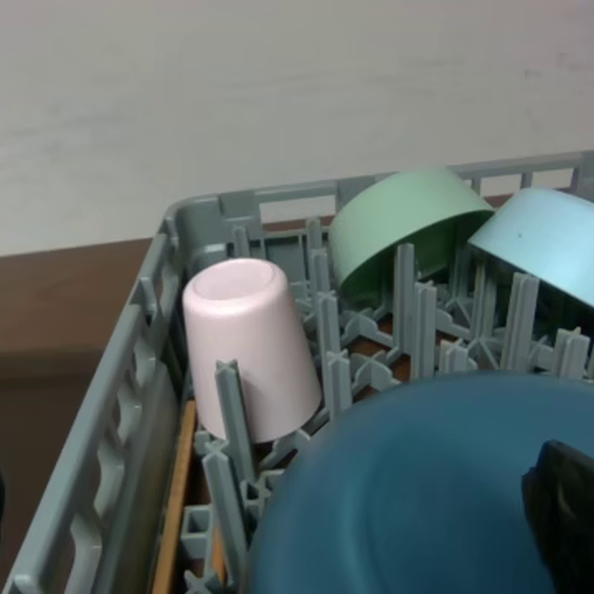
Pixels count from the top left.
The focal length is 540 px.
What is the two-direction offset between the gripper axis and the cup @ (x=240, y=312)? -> Left: 0.9 cm, down: 4.7 cm.
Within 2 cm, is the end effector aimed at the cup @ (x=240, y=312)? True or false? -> False.
